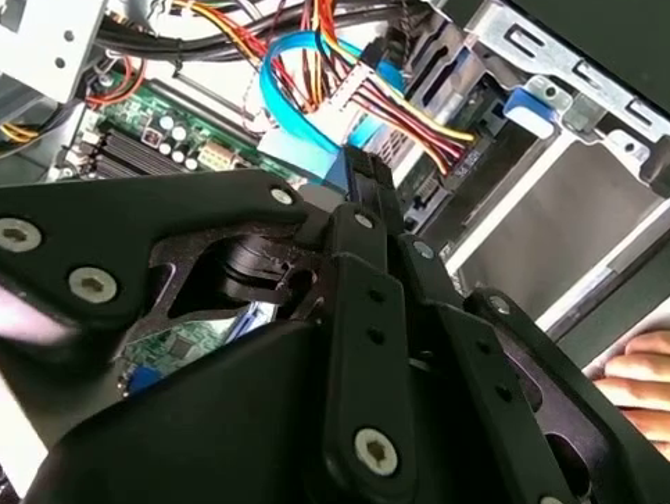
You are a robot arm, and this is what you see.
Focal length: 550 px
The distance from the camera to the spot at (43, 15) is 16 centimeters.
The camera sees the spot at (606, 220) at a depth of 24 centimeters.
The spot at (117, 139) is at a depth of 34 centimeters.
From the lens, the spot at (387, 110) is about 19 centimeters away.
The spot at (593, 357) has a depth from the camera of 22 centimeters.
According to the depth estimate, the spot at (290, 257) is 12 centimeters from the camera.
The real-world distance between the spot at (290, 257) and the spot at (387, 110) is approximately 9 centimeters.
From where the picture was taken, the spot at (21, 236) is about 7 centimeters away.
